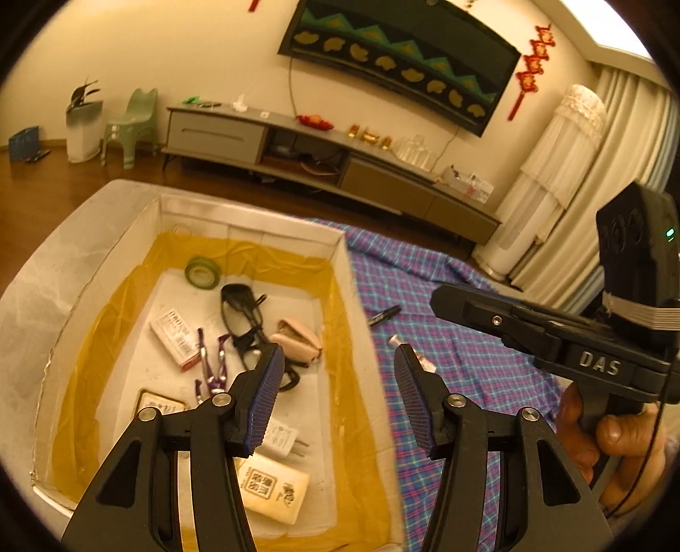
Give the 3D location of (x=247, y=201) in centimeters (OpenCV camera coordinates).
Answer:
(-49.5, -44.6, 136.6)

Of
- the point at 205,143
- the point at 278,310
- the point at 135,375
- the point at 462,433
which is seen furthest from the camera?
the point at 205,143

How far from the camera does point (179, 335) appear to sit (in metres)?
0.241

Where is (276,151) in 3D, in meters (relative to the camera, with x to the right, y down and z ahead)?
(-0.360, -0.774, 1.403)

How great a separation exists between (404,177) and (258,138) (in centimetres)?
85.3

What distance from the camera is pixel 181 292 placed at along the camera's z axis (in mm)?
294

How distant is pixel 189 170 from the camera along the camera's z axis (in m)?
1.418

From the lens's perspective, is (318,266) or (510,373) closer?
(318,266)

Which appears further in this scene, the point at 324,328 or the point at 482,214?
the point at 482,214

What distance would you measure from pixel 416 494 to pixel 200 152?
167.9cm

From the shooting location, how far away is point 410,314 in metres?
0.423

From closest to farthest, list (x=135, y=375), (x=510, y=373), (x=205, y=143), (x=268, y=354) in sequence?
(x=268, y=354) → (x=135, y=375) → (x=510, y=373) → (x=205, y=143)

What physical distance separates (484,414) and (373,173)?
1.459 metres

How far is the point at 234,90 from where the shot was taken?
1250 mm

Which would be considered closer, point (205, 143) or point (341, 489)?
point (341, 489)

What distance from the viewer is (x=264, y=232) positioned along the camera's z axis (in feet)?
0.922

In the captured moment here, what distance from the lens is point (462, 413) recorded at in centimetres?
6.7

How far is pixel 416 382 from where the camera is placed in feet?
0.288

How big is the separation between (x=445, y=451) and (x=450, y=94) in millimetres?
1817

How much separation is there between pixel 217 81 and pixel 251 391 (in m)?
1.868

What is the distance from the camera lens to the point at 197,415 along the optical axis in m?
0.065

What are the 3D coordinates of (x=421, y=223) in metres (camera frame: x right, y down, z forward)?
(0.652, -0.448, 1.908)

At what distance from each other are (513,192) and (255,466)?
2.095 meters
